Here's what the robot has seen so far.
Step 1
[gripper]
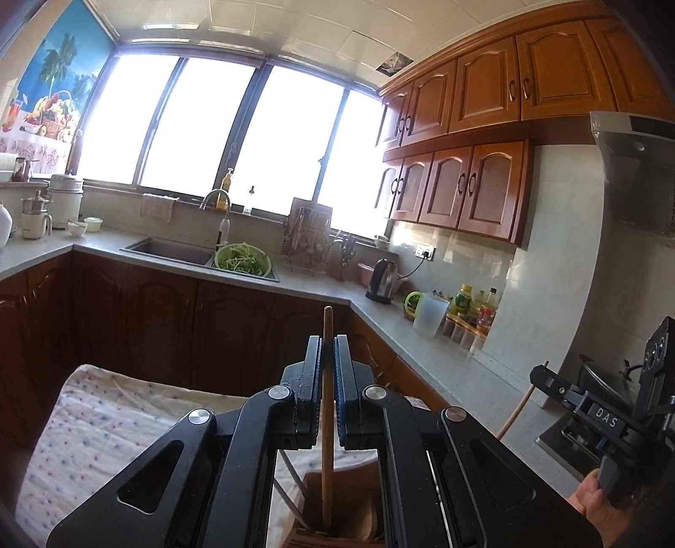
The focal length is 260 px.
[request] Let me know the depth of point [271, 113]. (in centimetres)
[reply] 159
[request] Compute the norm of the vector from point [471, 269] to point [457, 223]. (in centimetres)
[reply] 34
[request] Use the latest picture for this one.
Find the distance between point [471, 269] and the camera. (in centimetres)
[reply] 122
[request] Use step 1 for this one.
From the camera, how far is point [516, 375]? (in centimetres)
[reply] 67
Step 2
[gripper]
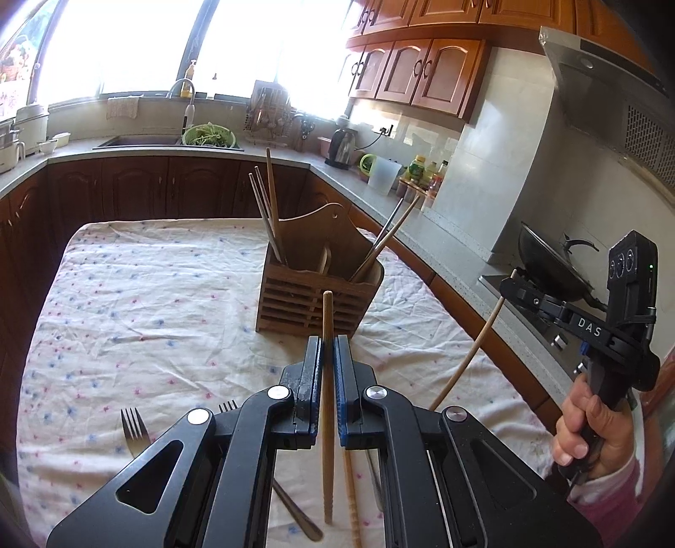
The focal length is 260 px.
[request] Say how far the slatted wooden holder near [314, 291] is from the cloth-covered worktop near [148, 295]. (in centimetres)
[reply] 26
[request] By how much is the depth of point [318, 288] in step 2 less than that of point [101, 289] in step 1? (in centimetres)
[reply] 57
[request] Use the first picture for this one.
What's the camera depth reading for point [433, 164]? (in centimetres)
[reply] 122
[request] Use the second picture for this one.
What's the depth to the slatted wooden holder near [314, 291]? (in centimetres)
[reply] 33
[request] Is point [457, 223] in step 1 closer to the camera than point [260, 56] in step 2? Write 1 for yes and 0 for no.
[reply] 1
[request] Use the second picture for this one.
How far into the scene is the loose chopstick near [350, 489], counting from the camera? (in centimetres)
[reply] 20
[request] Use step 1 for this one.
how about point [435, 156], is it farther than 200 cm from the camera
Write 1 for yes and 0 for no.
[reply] 0
